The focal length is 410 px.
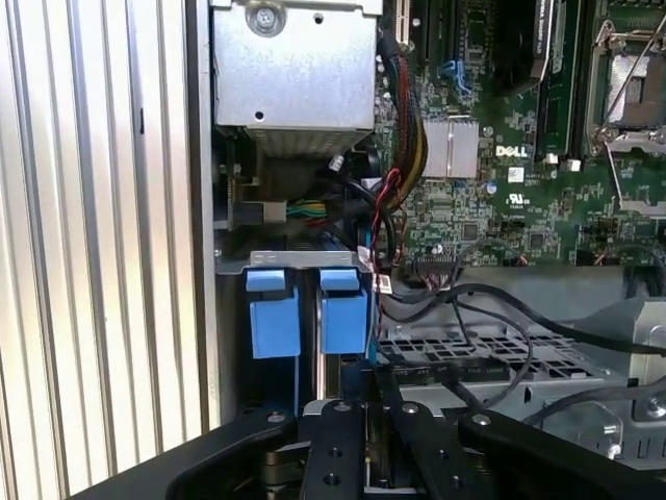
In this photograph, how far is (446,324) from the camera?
351mm

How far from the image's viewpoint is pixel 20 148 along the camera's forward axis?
0.292 m

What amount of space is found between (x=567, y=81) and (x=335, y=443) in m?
0.317

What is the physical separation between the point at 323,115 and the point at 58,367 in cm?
29.6

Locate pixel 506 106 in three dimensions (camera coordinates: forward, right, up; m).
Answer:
(0.316, 0.134, 0.115)

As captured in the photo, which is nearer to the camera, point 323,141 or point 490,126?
point 323,141

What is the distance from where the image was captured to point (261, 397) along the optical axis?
284 mm

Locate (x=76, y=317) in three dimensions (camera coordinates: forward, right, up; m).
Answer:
(0.314, -0.197, -0.047)

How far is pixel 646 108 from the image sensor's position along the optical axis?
0.330 meters

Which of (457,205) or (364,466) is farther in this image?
(457,205)

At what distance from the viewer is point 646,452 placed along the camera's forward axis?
28.2cm

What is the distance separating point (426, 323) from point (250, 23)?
267 mm

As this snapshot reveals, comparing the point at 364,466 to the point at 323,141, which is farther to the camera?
the point at 323,141

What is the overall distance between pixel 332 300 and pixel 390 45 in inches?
6.04

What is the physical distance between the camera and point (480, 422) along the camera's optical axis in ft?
0.315

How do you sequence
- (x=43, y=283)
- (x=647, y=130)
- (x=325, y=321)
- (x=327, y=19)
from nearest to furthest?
(x=327, y=19) → (x=325, y=321) → (x=43, y=283) → (x=647, y=130)

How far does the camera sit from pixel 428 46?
300mm

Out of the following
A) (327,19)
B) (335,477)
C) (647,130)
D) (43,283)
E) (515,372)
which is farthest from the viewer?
(647,130)

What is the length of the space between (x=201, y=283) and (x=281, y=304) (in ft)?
0.117

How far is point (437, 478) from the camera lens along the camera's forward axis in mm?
75

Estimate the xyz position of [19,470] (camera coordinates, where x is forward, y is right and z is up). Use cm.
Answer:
(32.1, -24.7, -16.9)

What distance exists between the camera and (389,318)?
34.2cm

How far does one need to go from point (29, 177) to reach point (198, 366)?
187 mm
